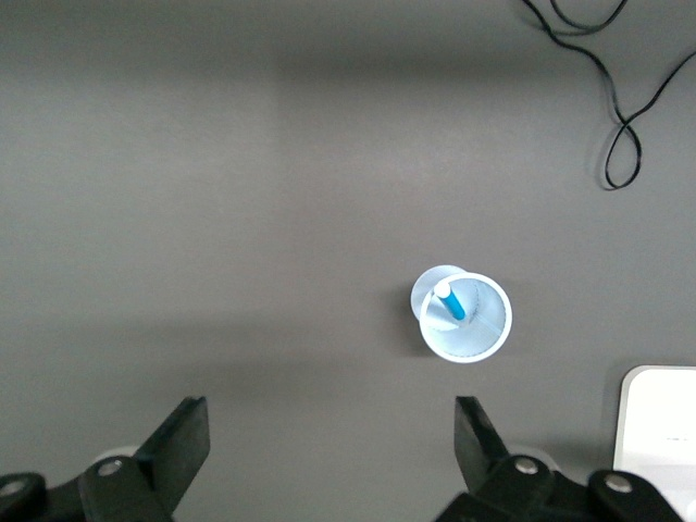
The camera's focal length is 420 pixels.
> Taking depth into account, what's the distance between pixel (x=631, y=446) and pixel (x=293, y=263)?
About 47.6 cm apart.
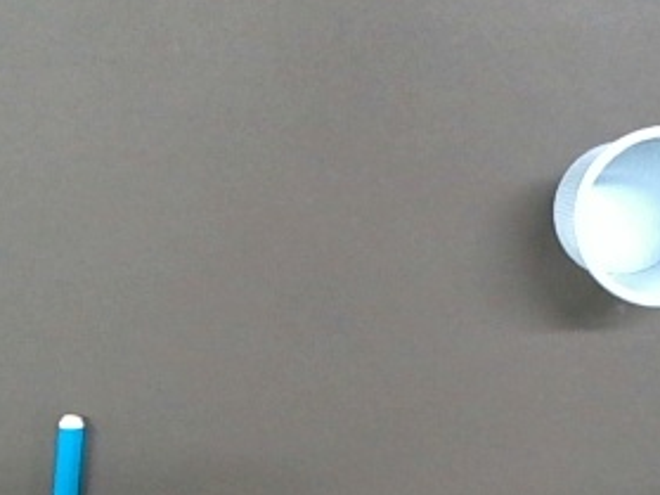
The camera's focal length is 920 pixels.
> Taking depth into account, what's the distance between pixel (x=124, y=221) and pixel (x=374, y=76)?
About 17.6 cm apart.
